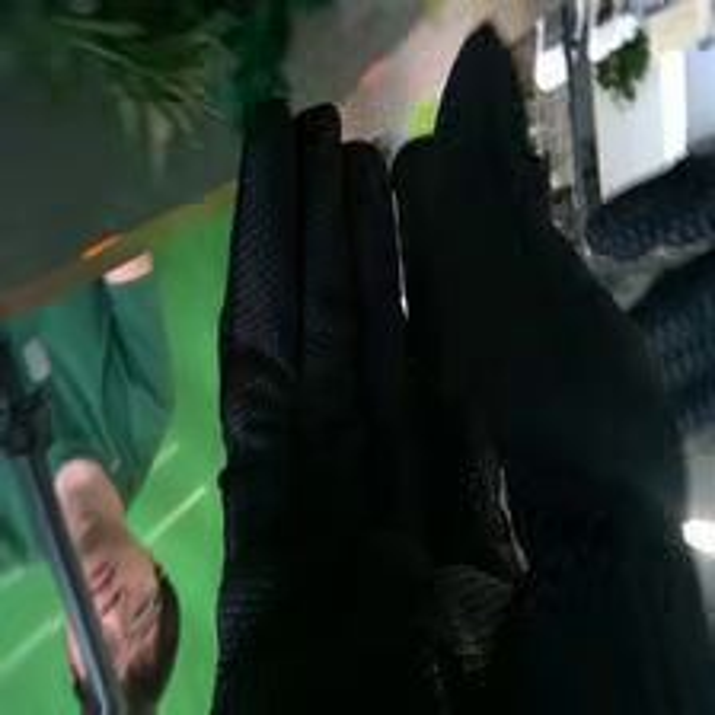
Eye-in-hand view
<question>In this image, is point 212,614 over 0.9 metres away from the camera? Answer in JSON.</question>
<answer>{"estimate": true}</answer>
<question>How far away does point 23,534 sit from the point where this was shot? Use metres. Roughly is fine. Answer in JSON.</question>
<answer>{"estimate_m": 0.67}</answer>
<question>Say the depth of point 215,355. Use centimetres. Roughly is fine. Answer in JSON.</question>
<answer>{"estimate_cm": 118}</answer>
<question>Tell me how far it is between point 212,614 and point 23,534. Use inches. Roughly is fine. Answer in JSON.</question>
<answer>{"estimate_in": 26}</answer>
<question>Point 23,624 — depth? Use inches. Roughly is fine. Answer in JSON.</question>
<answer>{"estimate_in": 38}</answer>
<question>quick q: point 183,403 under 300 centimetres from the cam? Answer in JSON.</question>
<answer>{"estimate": true}</answer>
